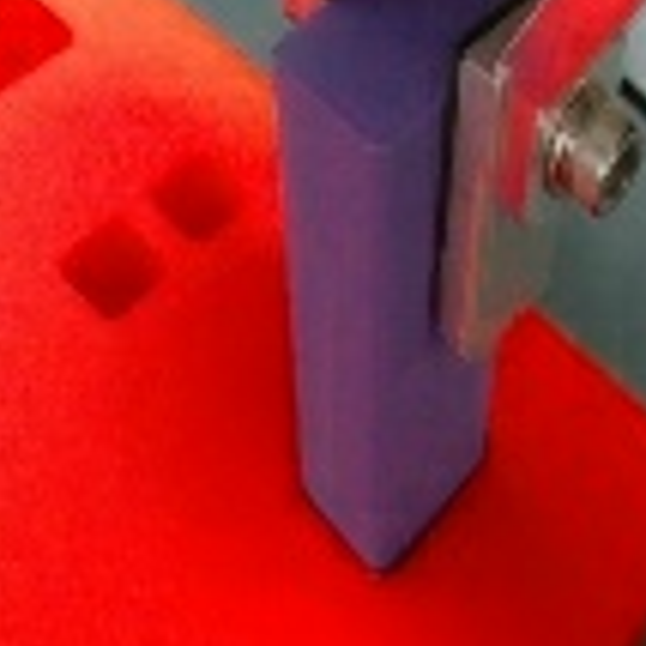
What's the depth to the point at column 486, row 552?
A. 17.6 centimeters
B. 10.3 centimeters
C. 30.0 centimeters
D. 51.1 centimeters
A.

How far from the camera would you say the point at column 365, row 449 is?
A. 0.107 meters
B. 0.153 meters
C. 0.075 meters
B.

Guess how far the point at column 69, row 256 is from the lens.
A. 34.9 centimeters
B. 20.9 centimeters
B.

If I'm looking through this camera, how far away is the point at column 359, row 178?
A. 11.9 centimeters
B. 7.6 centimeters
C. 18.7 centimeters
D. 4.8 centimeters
A.

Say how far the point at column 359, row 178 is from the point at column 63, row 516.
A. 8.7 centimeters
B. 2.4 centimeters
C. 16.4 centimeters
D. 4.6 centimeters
A.

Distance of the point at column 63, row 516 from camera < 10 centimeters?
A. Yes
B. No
B.

